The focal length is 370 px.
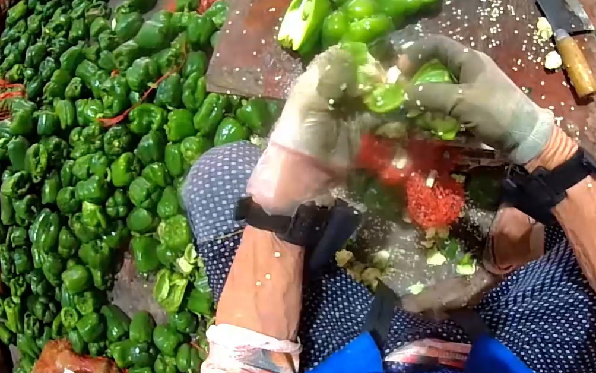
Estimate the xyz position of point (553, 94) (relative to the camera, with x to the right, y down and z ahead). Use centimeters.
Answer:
(31.0, -12.2, 36.5)

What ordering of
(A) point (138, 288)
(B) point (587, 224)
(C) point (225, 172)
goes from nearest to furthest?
(B) point (587, 224) < (C) point (225, 172) < (A) point (138, 288)

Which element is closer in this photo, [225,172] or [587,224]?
[587,224]

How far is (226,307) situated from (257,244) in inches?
2.65

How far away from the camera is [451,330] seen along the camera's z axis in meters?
0.34

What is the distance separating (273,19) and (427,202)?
317mm

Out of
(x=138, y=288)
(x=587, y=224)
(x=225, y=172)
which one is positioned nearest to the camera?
(x=587, y=224)

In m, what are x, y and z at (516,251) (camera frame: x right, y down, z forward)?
(0.361, 0.109, 0.525)

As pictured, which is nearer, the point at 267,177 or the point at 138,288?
the point at 267,177

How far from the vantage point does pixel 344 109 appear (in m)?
0.32

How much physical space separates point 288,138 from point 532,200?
21.6 centimetres

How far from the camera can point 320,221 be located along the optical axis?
33.1 cm

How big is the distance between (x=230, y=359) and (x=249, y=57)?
1.168 ft

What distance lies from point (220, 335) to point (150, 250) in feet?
1.64

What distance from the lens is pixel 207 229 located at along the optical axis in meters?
0.34

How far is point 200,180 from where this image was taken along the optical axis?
0.34m

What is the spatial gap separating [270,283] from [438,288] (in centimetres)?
47.3

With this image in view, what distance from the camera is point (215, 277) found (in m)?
0.36

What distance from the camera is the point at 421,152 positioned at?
0.40 metres

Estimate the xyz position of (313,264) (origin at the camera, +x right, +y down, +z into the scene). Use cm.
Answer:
(1.3, 7.5, 35.0)

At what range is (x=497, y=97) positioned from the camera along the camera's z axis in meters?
0.24

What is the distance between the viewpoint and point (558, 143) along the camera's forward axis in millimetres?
225
